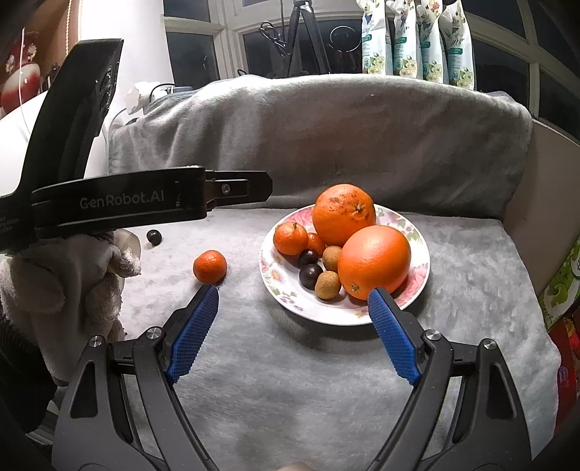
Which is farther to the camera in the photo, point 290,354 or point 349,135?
point 349,135

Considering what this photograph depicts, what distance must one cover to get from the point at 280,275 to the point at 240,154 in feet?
0.642

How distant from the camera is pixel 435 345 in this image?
0.063 m

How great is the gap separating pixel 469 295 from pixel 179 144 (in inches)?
18.07

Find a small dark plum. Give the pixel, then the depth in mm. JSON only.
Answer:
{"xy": [154, 237], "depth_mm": 312}

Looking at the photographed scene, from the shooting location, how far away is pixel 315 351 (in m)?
0.167

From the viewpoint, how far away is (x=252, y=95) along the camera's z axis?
0.261 m

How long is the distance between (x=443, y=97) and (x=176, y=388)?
0.425 meters

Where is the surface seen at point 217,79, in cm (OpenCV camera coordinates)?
(-36.0, -72.8, 86.5)

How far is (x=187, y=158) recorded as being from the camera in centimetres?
33.9

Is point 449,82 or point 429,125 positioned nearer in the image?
point 429,125

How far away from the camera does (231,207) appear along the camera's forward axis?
0.380 metres

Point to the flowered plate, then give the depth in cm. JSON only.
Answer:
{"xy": [421, 250], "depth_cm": 20.4}

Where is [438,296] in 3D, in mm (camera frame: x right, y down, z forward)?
(151, 69, 185)

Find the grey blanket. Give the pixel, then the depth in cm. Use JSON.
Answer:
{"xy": [308, 362], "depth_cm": 15.9}

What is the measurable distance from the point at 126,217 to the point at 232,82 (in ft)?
1.011

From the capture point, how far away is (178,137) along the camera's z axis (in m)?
0.317

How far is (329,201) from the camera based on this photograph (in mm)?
229

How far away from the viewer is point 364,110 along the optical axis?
0.240 metres

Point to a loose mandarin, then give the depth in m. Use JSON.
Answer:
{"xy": [209, 266], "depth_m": 0.231}

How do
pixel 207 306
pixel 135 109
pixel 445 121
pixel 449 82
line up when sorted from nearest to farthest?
pixel 207 306 → pixel 445 121 → pixel 449 82 → pixel 135 109
